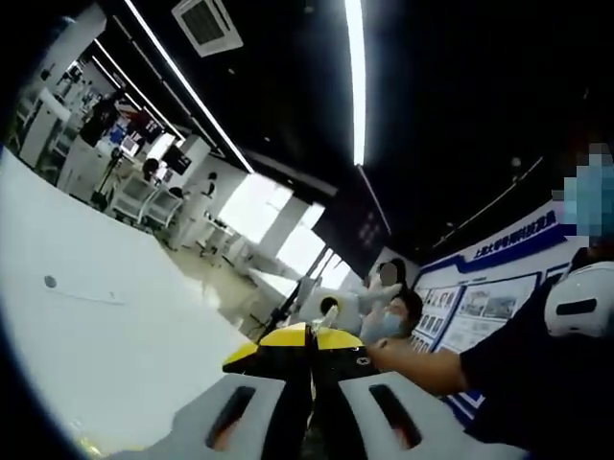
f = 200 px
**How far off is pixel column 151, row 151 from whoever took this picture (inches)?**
184.6 inches

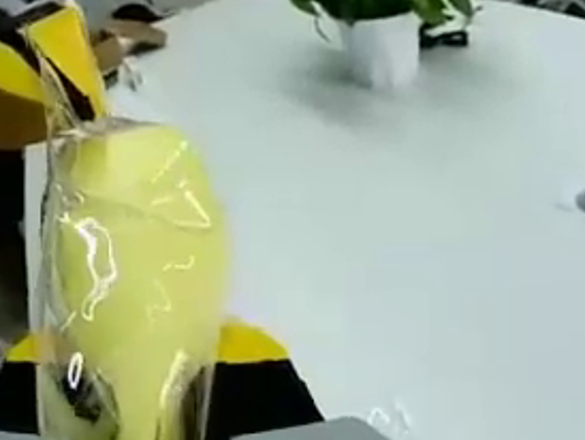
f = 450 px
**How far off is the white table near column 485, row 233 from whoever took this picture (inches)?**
18.0 inches

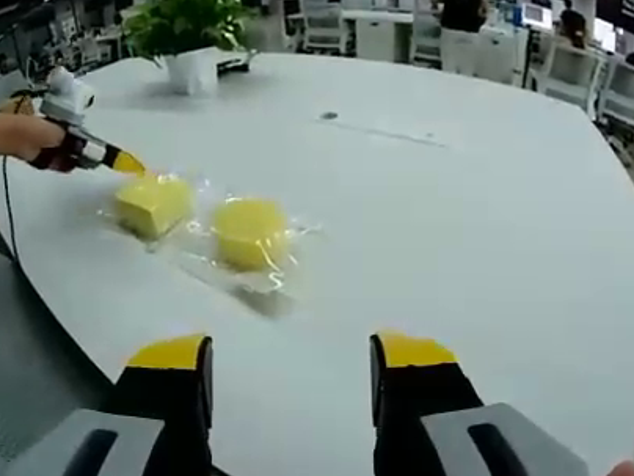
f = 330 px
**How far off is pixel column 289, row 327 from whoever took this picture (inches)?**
11.4 inches

